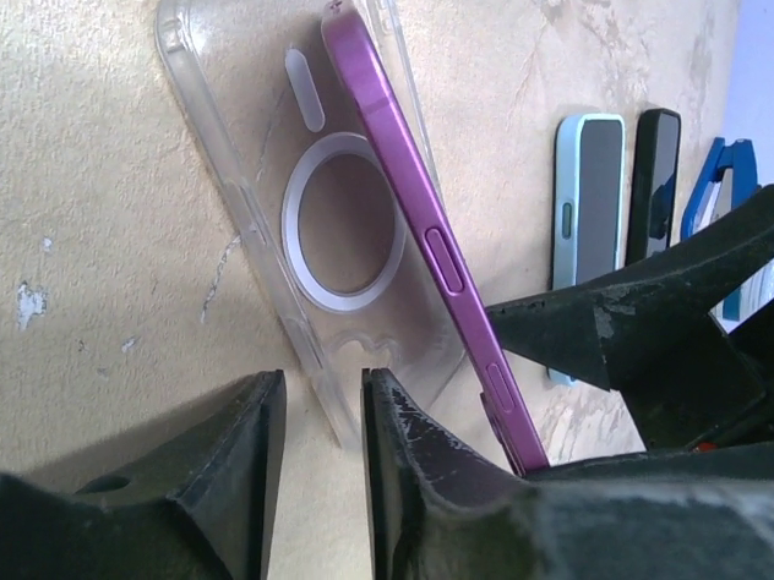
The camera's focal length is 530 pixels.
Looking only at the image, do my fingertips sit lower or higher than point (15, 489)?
higher
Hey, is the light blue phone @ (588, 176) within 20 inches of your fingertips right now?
yes
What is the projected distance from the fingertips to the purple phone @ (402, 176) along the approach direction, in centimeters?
0.9
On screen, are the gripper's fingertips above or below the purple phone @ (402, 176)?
below
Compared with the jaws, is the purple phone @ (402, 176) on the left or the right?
right
